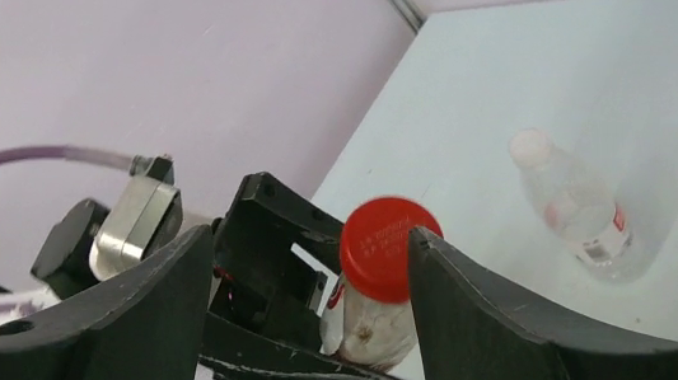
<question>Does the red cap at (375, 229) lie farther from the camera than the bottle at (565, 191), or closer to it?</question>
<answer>closer</answer>
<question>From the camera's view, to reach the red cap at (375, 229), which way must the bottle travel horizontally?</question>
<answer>left</answer>
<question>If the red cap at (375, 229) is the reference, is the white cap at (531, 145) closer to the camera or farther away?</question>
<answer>farther</answer>
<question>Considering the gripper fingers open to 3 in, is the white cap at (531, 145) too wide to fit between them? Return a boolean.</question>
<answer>False</answer>
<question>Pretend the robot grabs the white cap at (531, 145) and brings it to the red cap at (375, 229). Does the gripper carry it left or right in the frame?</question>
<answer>left</answer>
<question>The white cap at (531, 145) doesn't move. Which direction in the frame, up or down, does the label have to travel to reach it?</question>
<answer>up</answer>
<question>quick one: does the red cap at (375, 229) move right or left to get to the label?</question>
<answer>right</answer>
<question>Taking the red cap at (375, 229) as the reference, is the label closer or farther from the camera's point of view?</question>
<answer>farther</answer>
